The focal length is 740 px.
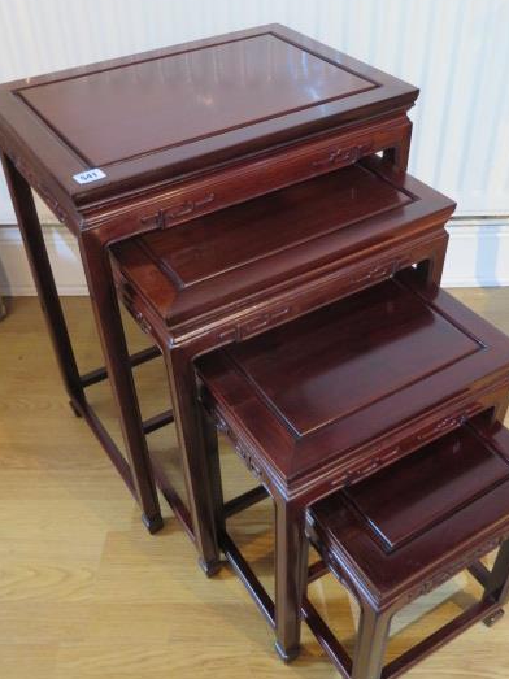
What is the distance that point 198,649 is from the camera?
3.84 ft

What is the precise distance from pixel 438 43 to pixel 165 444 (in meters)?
0.97

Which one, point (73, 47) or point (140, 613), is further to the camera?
point (73, 47)

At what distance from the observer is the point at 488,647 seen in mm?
1151

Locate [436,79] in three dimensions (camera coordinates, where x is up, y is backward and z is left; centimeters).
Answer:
(54, -151, -38)

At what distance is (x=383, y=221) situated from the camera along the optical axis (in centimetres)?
101

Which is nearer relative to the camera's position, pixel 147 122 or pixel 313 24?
pixel 147 122

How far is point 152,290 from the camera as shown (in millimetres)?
920

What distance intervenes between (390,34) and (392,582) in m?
1.07

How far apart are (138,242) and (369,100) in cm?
38

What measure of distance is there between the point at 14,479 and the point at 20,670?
395 mm

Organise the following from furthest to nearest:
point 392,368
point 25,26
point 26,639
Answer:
1. point 25,26
2. point 26,639
3. point 392,368

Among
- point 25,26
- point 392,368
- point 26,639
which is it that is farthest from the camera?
point 25,26

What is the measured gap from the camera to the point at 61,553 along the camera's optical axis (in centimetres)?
132

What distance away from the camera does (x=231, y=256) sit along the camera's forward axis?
0.96 metres

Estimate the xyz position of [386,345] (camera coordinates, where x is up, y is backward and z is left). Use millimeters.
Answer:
(-9, -994, -178)

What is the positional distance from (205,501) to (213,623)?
0.23m

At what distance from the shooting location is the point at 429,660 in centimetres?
114

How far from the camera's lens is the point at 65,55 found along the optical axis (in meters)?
1.48

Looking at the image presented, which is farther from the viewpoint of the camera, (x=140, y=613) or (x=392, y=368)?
(x=140, y=613)

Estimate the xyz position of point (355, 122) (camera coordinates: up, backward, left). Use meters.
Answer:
(0.31, -1.04, -0.14)

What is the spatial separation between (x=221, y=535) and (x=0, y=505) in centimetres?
46

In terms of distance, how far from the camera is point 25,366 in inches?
67.0
